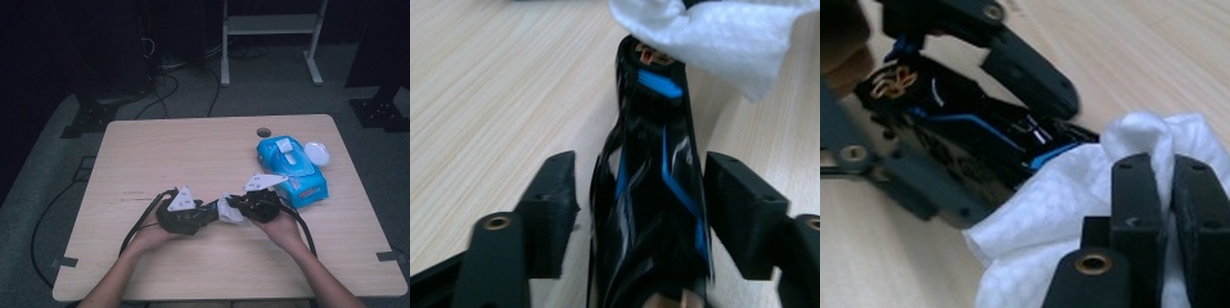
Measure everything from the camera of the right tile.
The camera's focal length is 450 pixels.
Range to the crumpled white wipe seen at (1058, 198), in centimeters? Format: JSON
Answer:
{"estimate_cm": 9.7}
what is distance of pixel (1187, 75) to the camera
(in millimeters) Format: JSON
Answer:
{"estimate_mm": 237}
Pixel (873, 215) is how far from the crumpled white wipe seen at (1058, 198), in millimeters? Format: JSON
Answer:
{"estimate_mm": 143}
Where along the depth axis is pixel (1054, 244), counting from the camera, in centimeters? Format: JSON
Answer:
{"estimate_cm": 9.6}
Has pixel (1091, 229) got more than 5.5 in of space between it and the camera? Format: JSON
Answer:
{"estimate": false}
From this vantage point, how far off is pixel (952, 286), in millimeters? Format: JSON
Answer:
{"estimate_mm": 187}
